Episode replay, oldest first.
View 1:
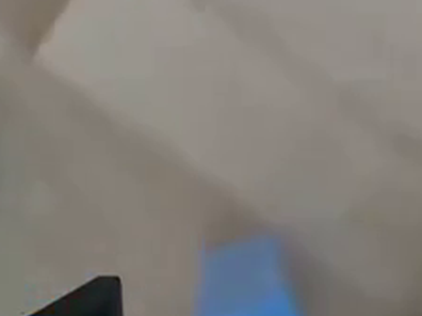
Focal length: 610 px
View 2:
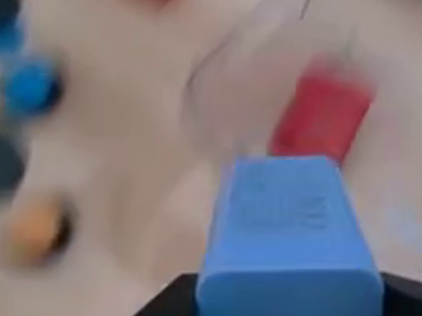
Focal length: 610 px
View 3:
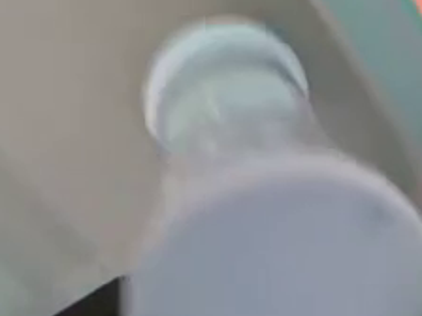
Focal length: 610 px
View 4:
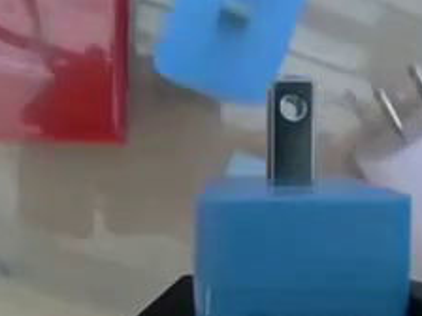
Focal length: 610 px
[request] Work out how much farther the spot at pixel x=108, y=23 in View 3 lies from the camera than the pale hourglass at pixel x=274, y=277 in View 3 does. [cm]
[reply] 8.2
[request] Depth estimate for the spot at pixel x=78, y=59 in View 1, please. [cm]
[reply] 19.2
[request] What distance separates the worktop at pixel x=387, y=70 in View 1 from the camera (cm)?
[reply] 19.2
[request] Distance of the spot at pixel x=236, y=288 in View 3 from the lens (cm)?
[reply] 8.3
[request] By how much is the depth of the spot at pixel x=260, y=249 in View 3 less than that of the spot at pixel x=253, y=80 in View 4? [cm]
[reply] 5.8
